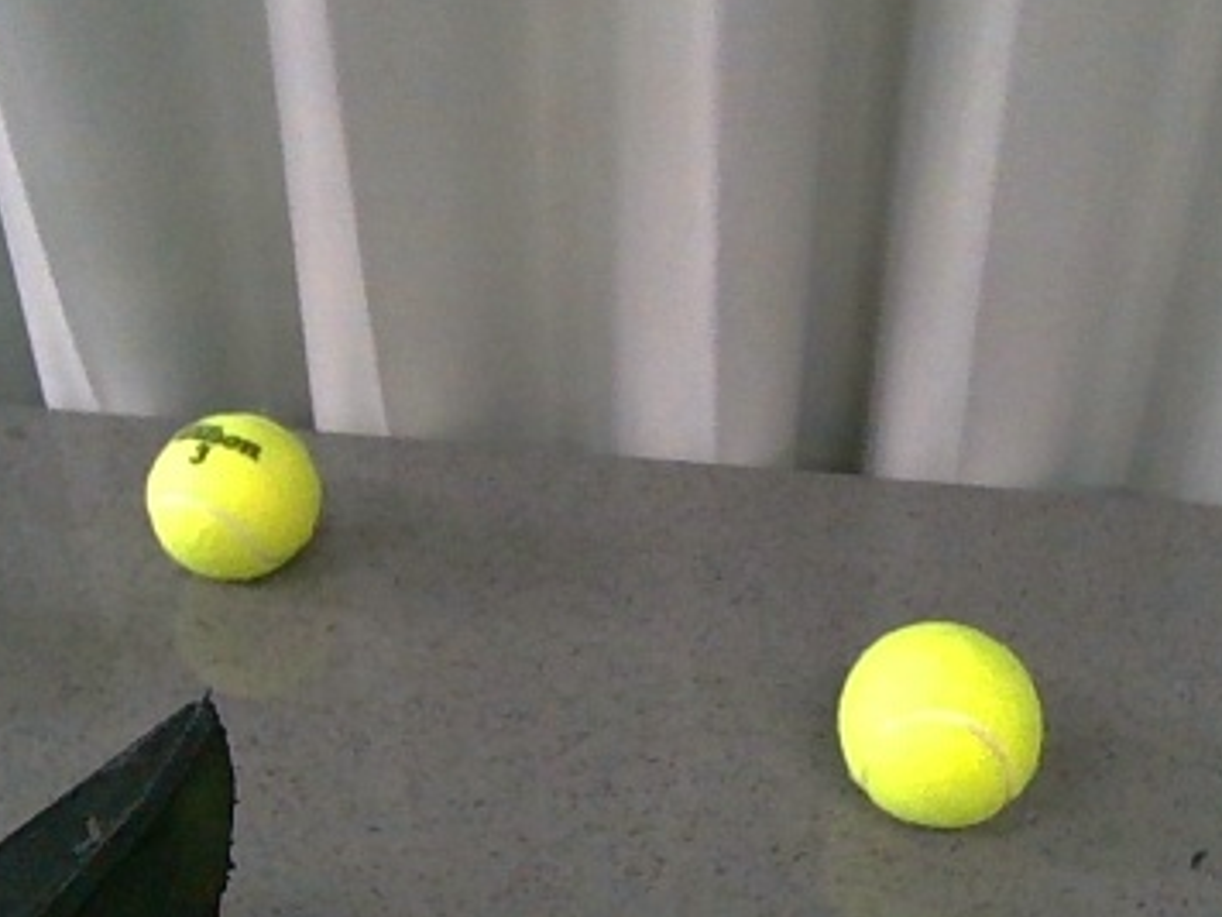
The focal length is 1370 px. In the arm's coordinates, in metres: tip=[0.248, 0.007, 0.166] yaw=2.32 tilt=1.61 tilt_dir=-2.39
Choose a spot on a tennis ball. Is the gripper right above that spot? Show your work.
Tennis ball: pixel (945, 726)
Going straight down, the gripper lands: below the image
Gap right in the image ≈ 0.077 m
Gap up in the image ≈ 0.270 m
Image right, in the arm's axes = (cos(yaw), sin(yaw)) = (cos(2.32), sin(2.32)) = (-0.681, 0.732)
Image up, in the arm's axes = (-sin(yaw), cos(yaw)) = (-0.732, -0.681)
Move = gap right × image right + gap up × image up = 0.077 × (-0.681, 0.732) + 0.270 × (-0.732, -0.681) = (-0.250, -0.128) m
Target = tip + move = (0.248, 0.007) + (-0.250, -0.128) = (-0.002, -0.121) m
Length of the move = √((-0.250)² + (-0.128)²) = 0.281 m
Lined up (within 0.02 m)? 0.281 ≥ 0.02, so no
